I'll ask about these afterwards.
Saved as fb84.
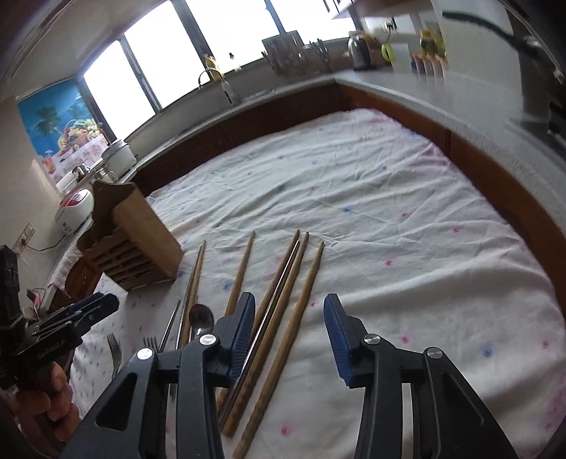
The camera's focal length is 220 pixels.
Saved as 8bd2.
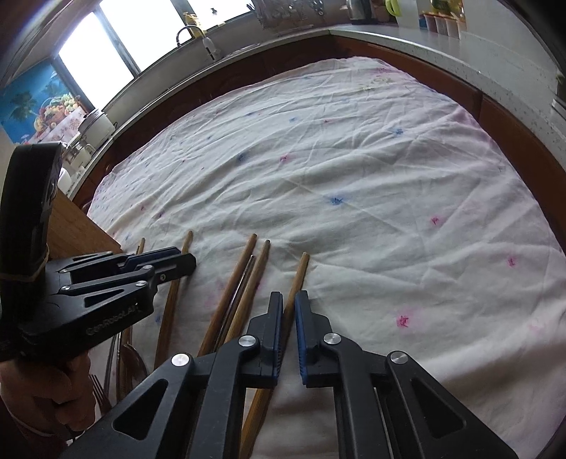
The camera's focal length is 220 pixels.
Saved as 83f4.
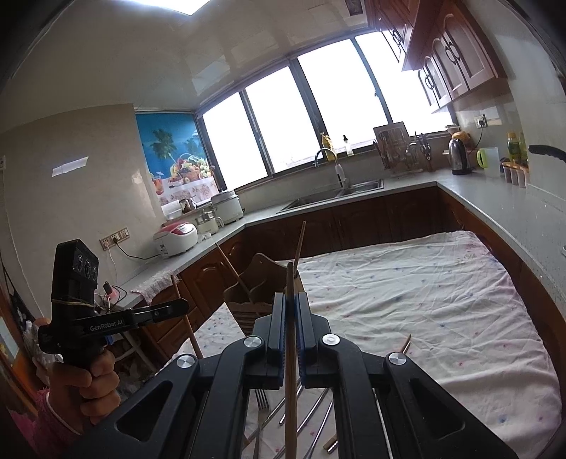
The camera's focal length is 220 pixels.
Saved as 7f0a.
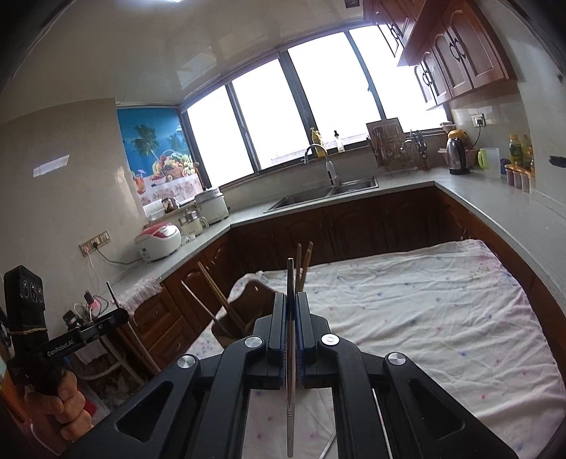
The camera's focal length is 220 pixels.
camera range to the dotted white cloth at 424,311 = 0.348 m
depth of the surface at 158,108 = 1.667 m
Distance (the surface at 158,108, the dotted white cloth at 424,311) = 2.590 m
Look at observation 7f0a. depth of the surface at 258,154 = 2.012 m
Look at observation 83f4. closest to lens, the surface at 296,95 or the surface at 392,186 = The surface at 392,186
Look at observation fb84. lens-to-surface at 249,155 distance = 0.476 m
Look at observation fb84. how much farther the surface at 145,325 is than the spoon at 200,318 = 0.033 m
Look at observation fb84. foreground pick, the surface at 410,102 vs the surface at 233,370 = The surface at 233,370
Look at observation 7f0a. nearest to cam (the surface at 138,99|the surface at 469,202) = The surface at 469,202
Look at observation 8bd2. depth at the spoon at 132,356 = 0.123 m
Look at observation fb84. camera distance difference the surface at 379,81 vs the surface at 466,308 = 0.439 m
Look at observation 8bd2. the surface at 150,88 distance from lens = 1.151 m
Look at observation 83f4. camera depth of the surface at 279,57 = 1.571 m
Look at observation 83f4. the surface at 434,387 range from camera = 0.046 m
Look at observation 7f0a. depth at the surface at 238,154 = 2.069 m
